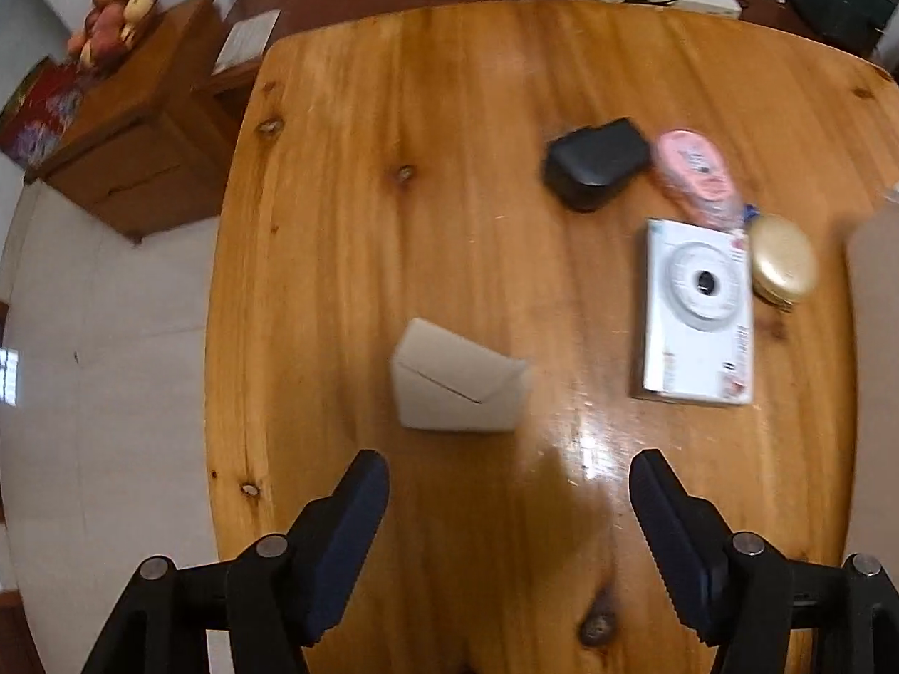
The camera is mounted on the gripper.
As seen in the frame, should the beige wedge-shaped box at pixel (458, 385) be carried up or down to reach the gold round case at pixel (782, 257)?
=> Up
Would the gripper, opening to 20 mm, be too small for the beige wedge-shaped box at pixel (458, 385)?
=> Yes
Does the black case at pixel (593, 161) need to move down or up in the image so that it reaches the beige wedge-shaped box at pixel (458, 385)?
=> Down
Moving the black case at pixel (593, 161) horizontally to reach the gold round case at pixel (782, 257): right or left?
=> Right
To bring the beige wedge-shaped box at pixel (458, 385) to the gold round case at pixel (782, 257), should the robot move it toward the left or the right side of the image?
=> Right
